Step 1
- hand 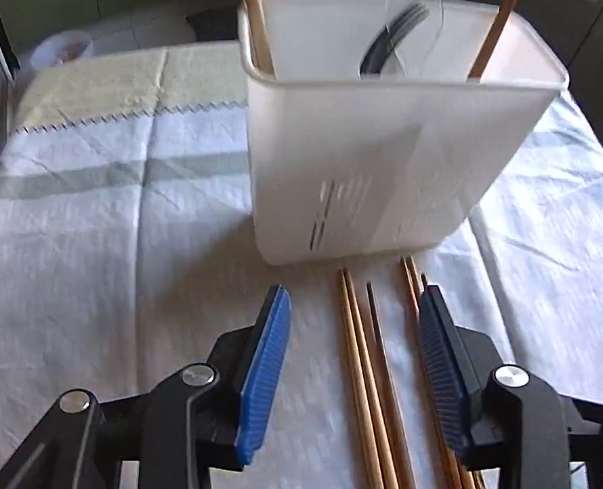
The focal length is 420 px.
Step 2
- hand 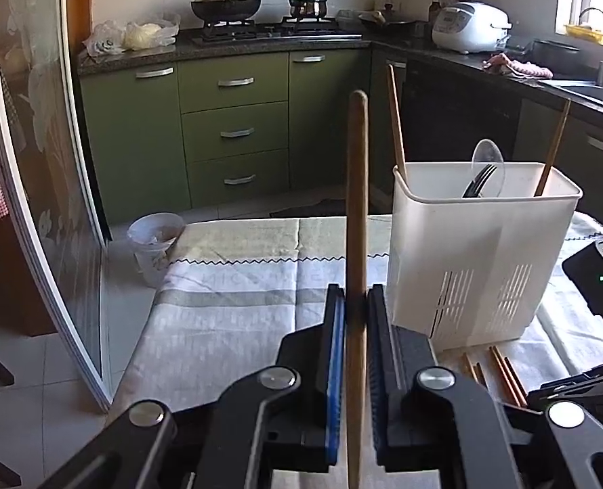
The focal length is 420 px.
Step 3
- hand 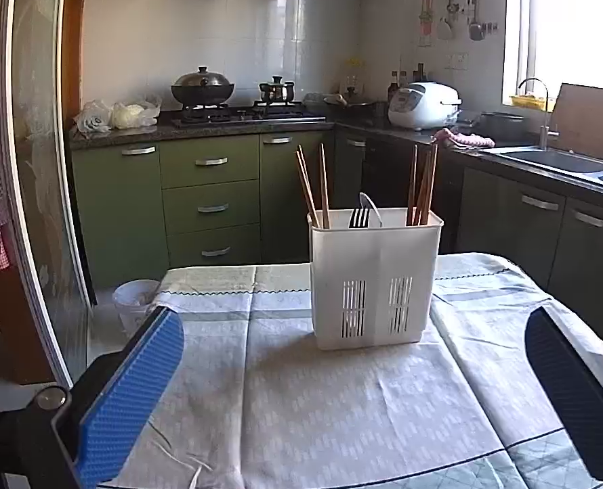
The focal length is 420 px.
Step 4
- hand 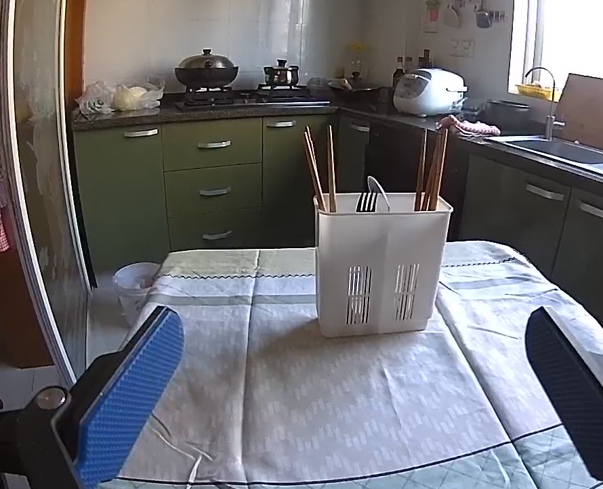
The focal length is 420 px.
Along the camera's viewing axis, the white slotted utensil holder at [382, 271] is 44.5 cm out.
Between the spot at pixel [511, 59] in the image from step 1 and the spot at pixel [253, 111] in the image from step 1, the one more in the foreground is the spot at pixel [253, 111] in the image from step 1.
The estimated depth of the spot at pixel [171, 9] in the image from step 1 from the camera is 149.7 cm.
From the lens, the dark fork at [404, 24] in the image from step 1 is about 16.9 cm away.
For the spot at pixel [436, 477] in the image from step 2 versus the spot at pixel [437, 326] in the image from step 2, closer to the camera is the spot at pixel [436, 477] in the image from step 2.
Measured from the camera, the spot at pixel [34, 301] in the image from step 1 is 24.4 cm away.
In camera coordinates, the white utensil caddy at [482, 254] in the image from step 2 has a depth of 28.8 cm.
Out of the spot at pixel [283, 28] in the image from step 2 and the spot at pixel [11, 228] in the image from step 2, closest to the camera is the spot at pixel [11, 228] in the image from step 2.
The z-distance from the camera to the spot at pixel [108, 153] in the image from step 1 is 30.5 cm.
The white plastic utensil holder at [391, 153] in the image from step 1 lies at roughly 17.5 cm from the camera.
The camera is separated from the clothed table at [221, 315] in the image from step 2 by 40.3 cm.
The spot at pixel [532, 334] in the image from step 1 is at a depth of 25.8 cm.
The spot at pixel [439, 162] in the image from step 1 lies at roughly 18.8 cm from the camera.
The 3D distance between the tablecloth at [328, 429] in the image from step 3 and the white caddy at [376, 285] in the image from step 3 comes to 16.8 cm.
